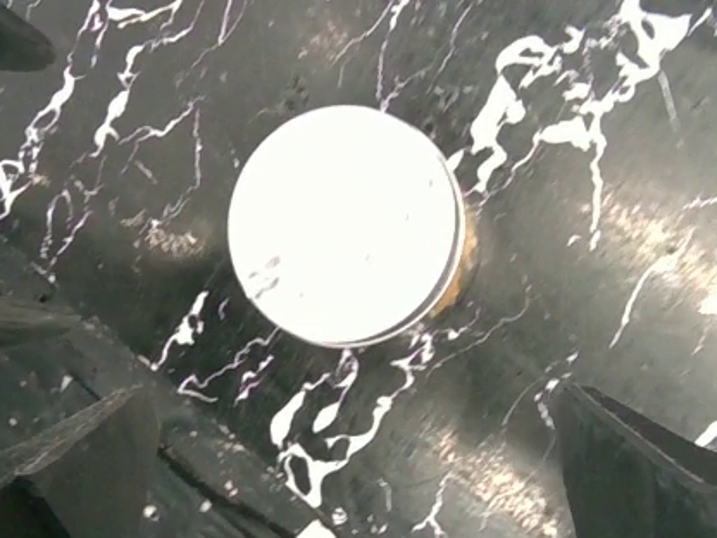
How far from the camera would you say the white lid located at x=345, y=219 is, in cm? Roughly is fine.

26 cm

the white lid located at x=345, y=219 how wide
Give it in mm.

84 mm

